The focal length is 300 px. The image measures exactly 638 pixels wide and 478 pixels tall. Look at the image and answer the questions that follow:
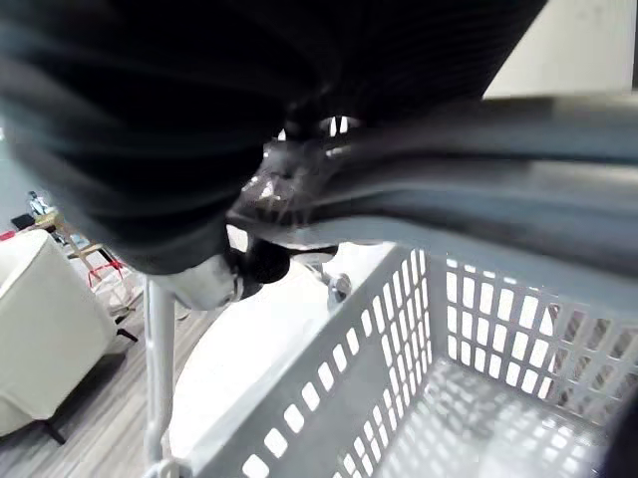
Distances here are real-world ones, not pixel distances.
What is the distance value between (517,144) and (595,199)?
0.015 metres

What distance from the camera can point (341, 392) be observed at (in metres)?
0.199

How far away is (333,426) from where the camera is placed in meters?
0.199

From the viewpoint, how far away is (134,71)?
0.042 meters

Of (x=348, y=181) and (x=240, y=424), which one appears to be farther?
(x=240, y=424)

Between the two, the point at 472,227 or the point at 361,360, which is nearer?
the point at 472,227

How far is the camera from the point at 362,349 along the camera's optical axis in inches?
8.28

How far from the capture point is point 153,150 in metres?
0.050

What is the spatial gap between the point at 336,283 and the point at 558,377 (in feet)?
0.656

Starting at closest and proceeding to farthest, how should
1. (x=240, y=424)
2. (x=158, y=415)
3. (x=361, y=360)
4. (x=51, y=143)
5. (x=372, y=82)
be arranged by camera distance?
(x=51, y=143), (x=372, y=82), (x=158, y=415), (x=240, y=424), (x=361, y=360)

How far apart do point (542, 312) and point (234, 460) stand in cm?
23.0

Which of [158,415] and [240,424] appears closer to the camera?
[158,415]

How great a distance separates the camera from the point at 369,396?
23.0 cm

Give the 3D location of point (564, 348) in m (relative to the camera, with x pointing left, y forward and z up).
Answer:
(-0.187, 0.223, -0.072)

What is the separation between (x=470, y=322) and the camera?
267mm

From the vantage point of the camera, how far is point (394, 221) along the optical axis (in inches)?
2.72

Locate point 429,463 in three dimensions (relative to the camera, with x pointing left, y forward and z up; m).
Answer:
(-0.095, 0.244, -0.172)

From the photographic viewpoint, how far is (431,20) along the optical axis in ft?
0.181

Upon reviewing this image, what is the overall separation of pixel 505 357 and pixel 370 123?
0.268 m

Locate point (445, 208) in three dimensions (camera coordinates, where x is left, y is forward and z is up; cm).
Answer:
(-2.8, 6.3, 0.9)

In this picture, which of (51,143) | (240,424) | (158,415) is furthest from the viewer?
(240,424)

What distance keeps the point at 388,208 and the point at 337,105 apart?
0.029m

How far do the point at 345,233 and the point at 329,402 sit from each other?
15.1cm
